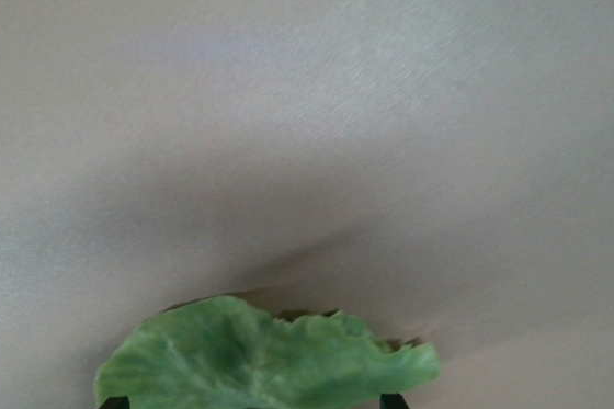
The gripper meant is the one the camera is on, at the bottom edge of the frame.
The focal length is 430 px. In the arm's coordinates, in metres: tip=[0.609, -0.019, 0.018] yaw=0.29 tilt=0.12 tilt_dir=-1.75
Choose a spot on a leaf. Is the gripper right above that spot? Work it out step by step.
Leaf: at (249, 405)
Where the gripper would land: (260, 381)
Gap right in the image ≈ -0.006 m
Gap up in the image ≈ -0.016 m
Image right, in the arm's axes = (cos(yaw), sin(yaw)) = (cos(0.29), sin(0.29)) = (0.958, 0.286)
Image up, in the arm's axes = (-sin(yaw), cos(yaw)) = (-0.286, 0.958)
Move = gap right × image right + gap up × image up = -0.006 × (0.958, 0.286) + (-0.016) × (-0.286, 0.958) = (-0.001, -0.017) m
Goal = tip + move = (0.609, -0.019) + (-0.001, -0.017) = (0.608, -0.036) m
Distance to move = √((-0.001)² + (-0.017)²) = 0.017 m
Lined up (within 0.02 m)? 0.017 < 0.02, so yes
